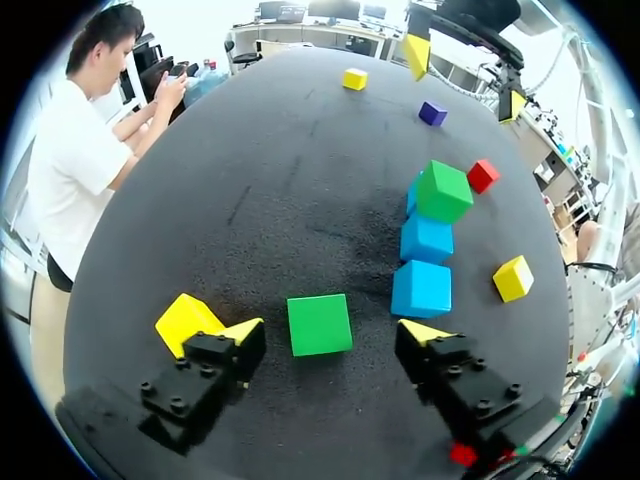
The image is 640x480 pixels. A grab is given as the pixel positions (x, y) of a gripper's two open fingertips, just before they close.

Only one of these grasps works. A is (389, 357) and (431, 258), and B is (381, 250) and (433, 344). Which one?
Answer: B

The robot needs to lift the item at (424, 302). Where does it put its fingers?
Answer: [[374, 271], [446, 317]]

